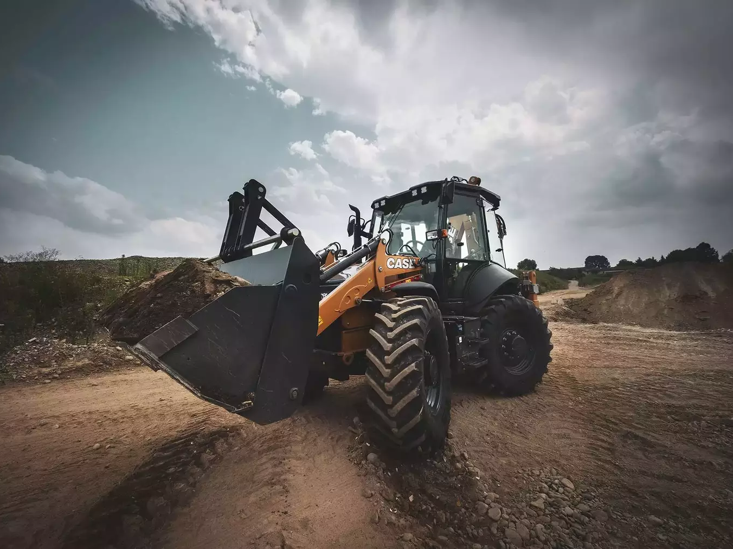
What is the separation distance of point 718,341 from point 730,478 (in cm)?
796

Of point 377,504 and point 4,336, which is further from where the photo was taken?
point 4,336

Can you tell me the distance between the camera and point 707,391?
492 centimetres

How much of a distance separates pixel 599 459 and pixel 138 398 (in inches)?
223

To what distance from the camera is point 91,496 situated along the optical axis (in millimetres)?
2426

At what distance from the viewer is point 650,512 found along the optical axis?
8.44 feet

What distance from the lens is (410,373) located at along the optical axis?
107 inches

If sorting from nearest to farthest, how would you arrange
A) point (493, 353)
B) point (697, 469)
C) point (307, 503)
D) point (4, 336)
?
point (307, 503), point (697, 469), point (493, 353), point (4, 336)

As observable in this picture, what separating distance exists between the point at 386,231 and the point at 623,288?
14191 millimetres

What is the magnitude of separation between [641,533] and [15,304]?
34.2 ft

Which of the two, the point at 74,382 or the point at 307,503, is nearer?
the point at 307,503

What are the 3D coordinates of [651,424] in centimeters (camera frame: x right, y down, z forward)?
(312, 166, 394)

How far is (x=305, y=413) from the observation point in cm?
394

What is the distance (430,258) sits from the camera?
16.1 feet

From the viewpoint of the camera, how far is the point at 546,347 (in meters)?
5.44

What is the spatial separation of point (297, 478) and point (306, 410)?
131 centimetres

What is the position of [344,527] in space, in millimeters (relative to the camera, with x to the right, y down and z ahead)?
(-158, 1691, 2285)

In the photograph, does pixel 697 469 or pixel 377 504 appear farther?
pixel 697 469

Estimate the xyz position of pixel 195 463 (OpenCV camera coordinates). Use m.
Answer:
(-1.47, 1.62, 2.86)

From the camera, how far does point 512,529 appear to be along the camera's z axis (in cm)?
239

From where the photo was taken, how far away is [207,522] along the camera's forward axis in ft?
7.28

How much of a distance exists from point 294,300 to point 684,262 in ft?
56.8

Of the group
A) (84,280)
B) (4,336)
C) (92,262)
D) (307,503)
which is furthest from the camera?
(92,262)
